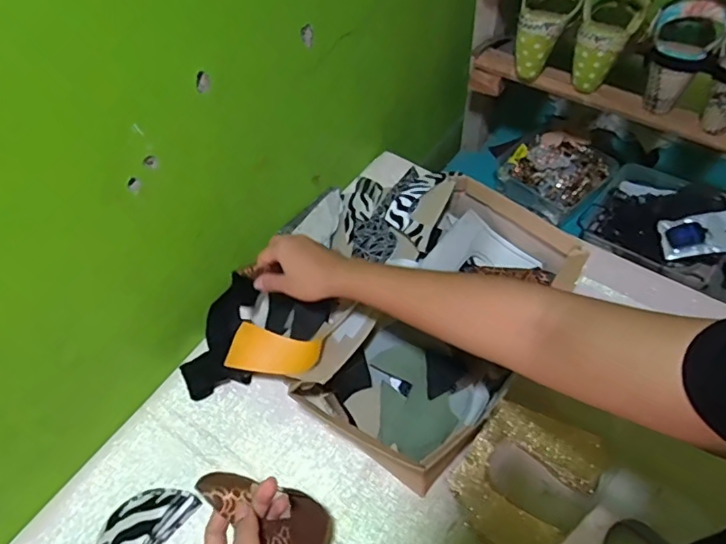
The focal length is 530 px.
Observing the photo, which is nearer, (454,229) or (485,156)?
(454,229)

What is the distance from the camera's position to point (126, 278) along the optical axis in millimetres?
514

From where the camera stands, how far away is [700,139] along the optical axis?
711 millimetres

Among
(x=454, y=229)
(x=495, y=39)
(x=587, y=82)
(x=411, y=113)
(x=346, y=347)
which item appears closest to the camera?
(x=346, y=347)

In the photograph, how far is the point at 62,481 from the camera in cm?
58.9

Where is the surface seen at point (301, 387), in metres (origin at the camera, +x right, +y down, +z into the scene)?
(-0.064, 0.120, 0.550)

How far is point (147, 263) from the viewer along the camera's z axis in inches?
21.16

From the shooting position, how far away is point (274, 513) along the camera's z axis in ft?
1.424

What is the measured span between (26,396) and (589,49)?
29.90 inches

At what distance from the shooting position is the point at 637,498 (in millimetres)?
535

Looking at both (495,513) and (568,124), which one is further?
(568,124)

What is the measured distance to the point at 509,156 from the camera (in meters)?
0.943

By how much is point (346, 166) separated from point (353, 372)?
0.390 m

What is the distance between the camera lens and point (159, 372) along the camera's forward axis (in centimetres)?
63.3

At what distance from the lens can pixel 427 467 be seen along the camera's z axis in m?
0.486

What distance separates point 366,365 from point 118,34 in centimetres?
40.6

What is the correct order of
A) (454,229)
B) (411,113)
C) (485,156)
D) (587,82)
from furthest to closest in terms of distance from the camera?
1. (485,156)
2. (411,113)
3. (587,82)
4. (454,229)

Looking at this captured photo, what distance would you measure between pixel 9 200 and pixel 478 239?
49.4 centimetres

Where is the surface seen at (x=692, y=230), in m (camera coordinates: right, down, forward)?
(0.503, -0.063, 0.808)

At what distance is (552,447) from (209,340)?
42.9cm

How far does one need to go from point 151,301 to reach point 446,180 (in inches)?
15.15

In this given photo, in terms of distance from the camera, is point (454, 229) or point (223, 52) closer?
point (223, 52)

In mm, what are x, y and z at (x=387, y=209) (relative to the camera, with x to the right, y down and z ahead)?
(33, -84, 713)
